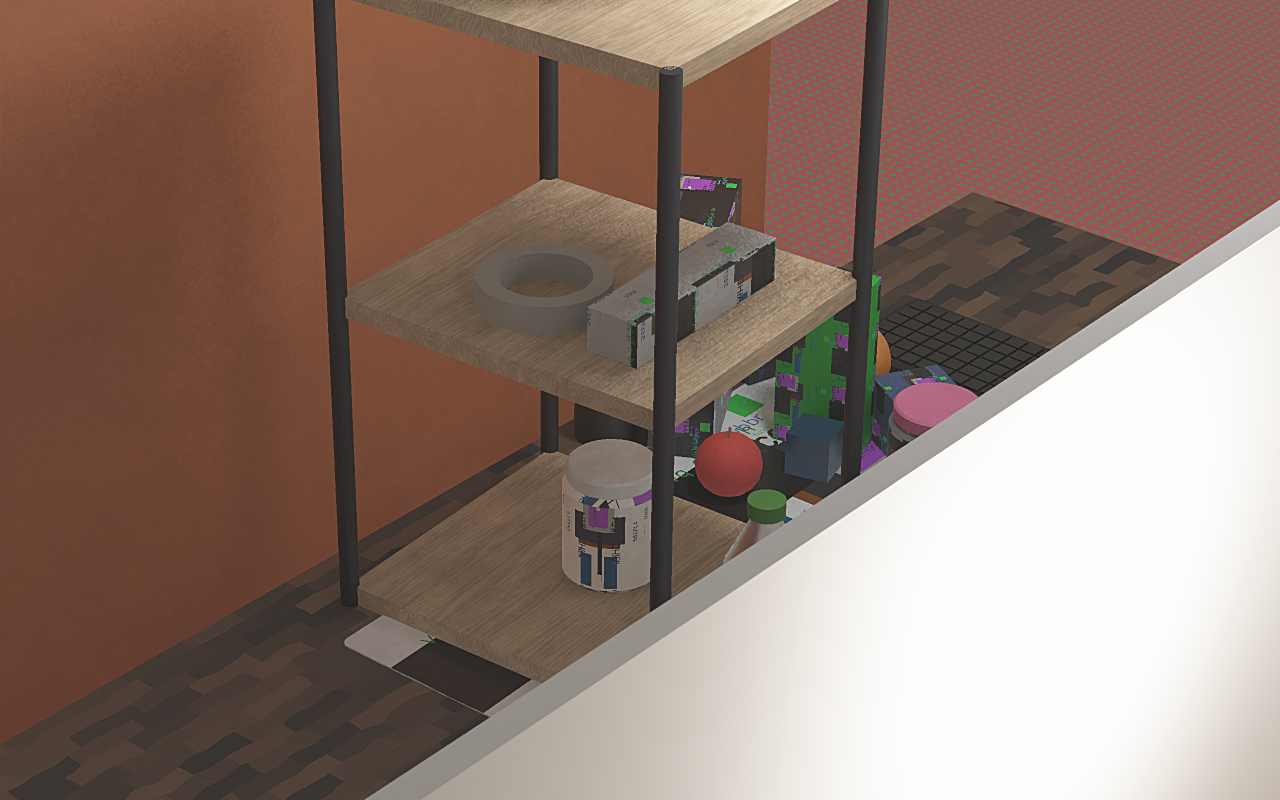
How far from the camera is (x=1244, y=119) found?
190.73 inches

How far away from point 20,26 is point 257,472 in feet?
1.908

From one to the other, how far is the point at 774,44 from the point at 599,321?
305.1cm

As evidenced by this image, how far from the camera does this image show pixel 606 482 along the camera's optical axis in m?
2.297

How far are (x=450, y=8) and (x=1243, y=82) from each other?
320.4cm

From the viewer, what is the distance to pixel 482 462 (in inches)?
119.67

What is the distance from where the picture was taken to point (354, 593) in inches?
92.54

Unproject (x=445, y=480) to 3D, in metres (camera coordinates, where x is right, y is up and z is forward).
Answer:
(-0.206, -0.085, 2.999)

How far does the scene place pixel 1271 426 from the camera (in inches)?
77.97

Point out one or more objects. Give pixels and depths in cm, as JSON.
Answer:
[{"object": "cube", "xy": [814, 447], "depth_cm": 252.5}]

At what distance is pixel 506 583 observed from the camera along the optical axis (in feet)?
7.738

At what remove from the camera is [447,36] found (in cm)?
276.4

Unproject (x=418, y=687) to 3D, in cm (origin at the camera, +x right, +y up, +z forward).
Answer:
(-17.7, -23.0, 225.8)

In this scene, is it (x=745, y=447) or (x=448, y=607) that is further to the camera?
(x=745, y=447)

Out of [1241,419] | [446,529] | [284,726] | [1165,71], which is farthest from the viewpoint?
[1165,71]

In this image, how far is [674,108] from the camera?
6.352 feet

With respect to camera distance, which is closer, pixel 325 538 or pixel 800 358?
pixel 800 358

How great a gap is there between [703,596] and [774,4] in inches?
26.81
